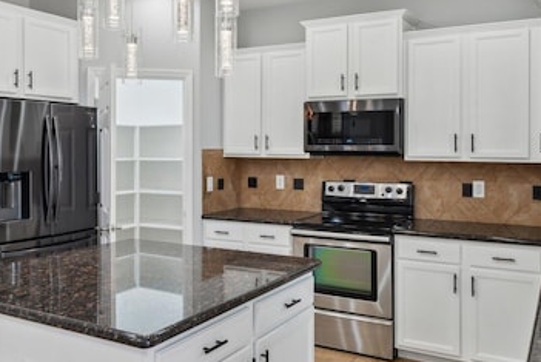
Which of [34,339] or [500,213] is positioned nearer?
[34,339]

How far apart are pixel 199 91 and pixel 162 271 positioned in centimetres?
242

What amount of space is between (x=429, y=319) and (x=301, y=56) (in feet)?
7.14

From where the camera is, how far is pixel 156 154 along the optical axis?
459 cm

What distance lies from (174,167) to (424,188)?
199 cm

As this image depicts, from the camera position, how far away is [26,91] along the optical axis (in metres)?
3.79

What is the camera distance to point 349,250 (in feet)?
12.9

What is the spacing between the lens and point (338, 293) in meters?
3.98

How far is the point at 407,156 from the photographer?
161 inches

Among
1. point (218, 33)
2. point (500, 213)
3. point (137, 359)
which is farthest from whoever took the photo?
point (500, 213)

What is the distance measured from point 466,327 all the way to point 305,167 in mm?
1815

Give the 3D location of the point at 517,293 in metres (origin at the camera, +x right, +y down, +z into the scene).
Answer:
(1.48, 0.67, 3.45)

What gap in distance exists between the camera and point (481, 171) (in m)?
4.09

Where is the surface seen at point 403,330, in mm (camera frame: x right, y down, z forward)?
(883, 996, 3823)

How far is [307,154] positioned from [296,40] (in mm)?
1056

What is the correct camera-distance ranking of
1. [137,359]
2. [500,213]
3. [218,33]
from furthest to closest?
[500,213]
[218,33]
[137,359]

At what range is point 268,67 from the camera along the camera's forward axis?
4.57 m

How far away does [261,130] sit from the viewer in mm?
4652

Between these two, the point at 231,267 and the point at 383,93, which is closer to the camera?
the point at 231,267

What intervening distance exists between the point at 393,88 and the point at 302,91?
2.58ft

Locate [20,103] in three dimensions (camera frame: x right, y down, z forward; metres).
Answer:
(-1.59, -0.49, 3.44)

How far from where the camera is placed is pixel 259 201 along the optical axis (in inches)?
199

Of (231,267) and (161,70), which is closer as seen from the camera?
(231,267)
